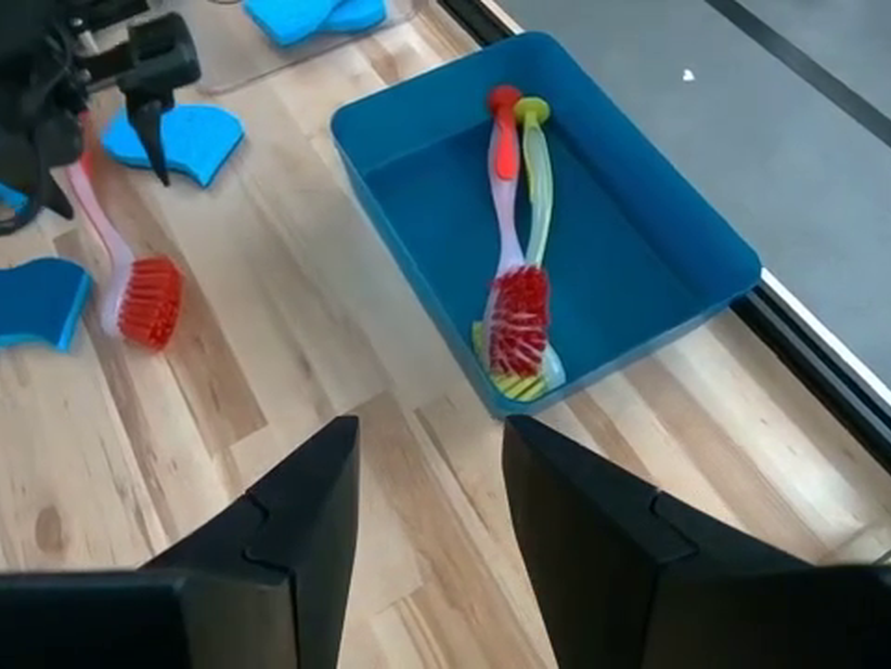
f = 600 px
Query: Pushing the tray located at <669, 222> leftward: does that bring it nearer the image centre?
A: yes
B: no
Result: A
Query: Counting everything to the gripper's right as seen by the camera, is the red brush located at <509, 242> one of the things counted?
A: yes
B: no
Result: A
Query: Should the camera swing right or left to bring the tray located at <669, 222> toward the centre of the view?
A: left
B: right
Result: B
